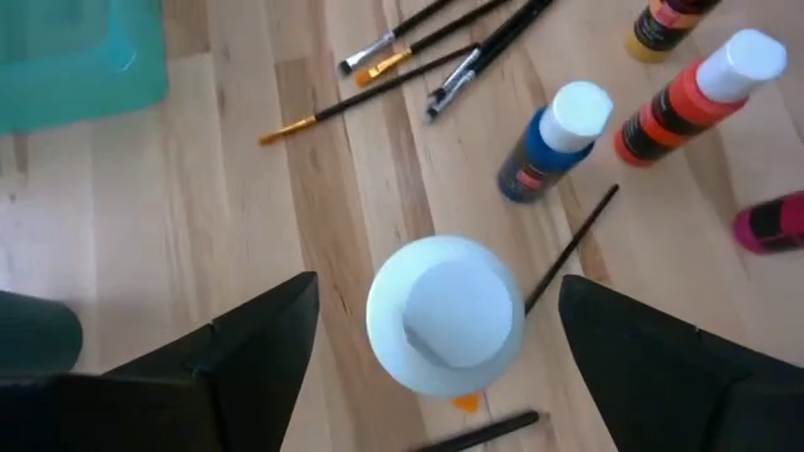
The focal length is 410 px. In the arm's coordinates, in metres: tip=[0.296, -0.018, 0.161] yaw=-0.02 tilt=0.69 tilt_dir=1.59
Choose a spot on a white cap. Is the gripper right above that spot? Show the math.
White cap: pixel (447, 313)
Going straight down, the gripper lands at: (442, 301)
Gap right in the picture: about 0.001 m
Gap up in the picture: about -0.004 m
Picture right, in the arm's axes = (cos(yaw), sin(yaw)) = (cos(-0.02), sin(-0.02)) = (1.000, -0.020)
Picture up, in the arm's axes = (-sin(yaw), cos(yaw)) = (0.020, 1.000)
Move = gap right * picture right + gap up * picture up = 0.001 * (1.000, -0.020) + (-0.004) * (0.020, 1.000) = (0.001, -0.004) m
Goal = tip + move = (0.296, -0.018) + (0.001, -0.004) = (0.297, -0.022) m
Length of the move = sqrt(0.001^2 + (-0.004)^2) = 0.004 m
Lined up (within 0.02 m)? 0.004 < 0.02, so yes
